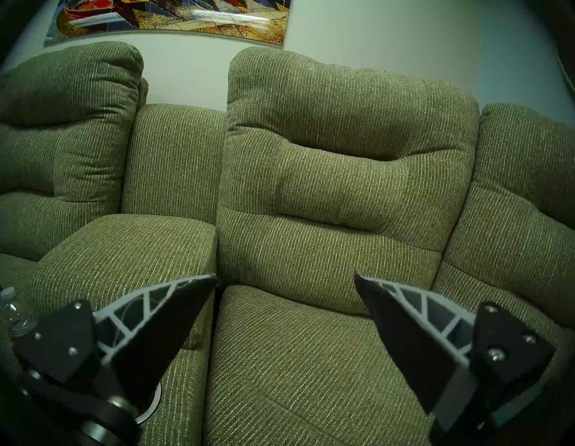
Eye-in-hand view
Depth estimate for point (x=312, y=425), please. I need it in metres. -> 0.273 metres.
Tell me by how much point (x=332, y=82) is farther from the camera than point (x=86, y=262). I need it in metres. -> 0.207 metres.
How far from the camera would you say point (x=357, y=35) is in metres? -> 0.867 metres.
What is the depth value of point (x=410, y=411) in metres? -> 0.295 metres.
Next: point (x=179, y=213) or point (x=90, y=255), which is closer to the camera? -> Point (x=90, y=255).
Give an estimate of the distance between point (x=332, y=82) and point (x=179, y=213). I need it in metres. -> 0.564 metres.
